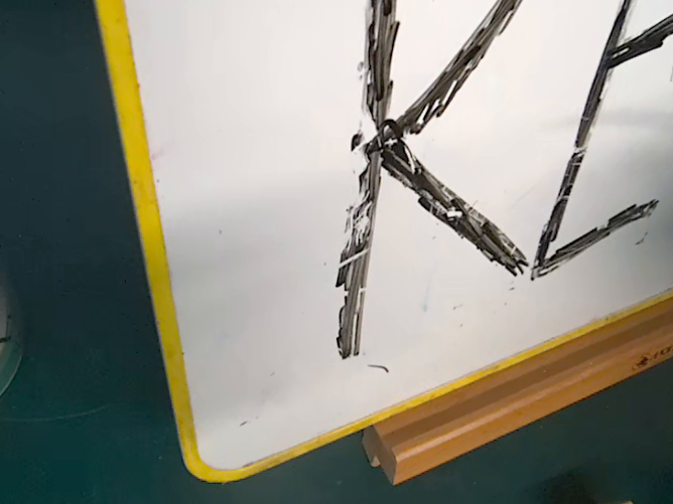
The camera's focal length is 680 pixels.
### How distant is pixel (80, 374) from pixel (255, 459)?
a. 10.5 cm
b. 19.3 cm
a

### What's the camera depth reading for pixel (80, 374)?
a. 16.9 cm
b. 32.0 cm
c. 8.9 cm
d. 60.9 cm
b

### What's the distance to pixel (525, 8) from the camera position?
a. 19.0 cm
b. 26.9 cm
a

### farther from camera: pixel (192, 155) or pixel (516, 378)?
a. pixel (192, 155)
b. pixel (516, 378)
b

